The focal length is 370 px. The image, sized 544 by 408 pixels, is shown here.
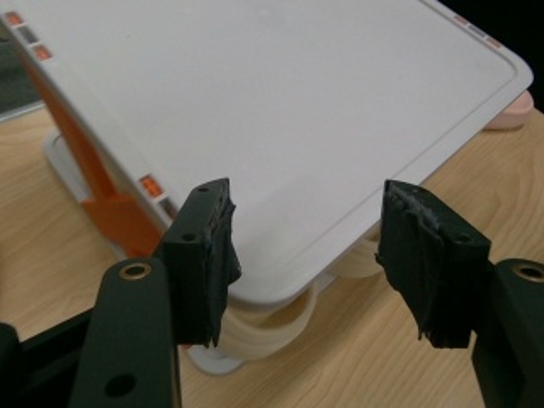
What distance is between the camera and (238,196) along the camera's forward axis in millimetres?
143

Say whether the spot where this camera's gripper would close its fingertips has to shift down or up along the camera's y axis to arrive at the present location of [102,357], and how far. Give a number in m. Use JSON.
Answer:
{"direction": "down", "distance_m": 0.020}

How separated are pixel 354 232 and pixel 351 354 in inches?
7.20

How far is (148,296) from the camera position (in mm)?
63

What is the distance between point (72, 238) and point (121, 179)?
0.606ft

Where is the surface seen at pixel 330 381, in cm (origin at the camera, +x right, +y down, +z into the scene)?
(4.3, 13.2, 27.3)

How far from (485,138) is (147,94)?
444 millimetres

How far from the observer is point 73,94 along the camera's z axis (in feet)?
0.488

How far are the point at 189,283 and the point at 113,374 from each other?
0.026 m

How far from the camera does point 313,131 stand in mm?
169

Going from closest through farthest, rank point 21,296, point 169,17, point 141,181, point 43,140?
1. point 141,181
2. point 169,17
3. point 21,296
4. point 43,140

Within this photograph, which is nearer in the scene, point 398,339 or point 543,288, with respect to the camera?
point 543,288

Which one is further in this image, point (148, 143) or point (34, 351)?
point (148, 143)

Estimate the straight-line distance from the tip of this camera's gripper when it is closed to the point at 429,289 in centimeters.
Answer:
4.5

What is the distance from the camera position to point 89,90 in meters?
0.153

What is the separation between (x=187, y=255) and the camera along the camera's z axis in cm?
7.2

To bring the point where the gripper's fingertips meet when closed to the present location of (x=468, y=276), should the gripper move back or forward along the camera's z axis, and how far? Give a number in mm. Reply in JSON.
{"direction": "back", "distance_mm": 39}

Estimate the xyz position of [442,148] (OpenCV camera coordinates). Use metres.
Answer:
(0.082, -0.026, 0.177)

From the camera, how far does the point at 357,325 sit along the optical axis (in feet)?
0.984

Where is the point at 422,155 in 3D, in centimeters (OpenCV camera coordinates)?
(7.0, -2.3, 17.1)

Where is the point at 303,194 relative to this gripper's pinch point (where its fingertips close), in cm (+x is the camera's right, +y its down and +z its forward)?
(0.3, -0.6, 3.8)

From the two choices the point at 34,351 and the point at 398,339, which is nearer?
the point at 34,351

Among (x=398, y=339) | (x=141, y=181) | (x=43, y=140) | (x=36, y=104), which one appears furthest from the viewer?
(x=36, y=104)

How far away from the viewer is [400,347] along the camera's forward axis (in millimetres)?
297

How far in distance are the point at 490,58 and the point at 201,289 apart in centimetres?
24.5

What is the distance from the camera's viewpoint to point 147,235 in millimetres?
174

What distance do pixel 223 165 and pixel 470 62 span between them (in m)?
0.176
